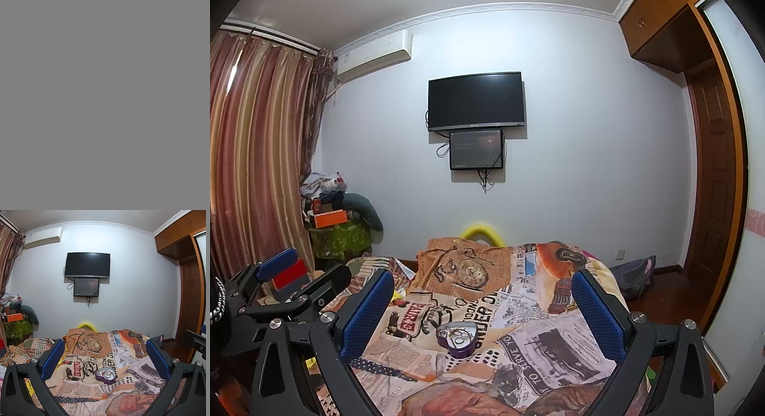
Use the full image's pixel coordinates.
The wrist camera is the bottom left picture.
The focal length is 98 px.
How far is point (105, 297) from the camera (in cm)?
158.6
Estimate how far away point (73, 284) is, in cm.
147.9
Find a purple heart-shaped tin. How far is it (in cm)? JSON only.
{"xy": [106, 375], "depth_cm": 38.0}
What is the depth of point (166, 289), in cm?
175.0
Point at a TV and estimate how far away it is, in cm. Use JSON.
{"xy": [87, 264], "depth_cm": 139.9}
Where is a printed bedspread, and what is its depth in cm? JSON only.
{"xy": [89, 389], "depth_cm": 30.4}
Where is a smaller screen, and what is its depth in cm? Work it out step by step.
Location: (86, 287)
Edge pixels: (73, 287), (99, 288)
Apparent size = √((99 − 73)² + (288 − 287)²) = 26 px
Physical size ≈ 40.2 cm
Depth = focal length × physical size ÷ apparent size = 98 × 40.2 ÷ 26 = 151.5 cm
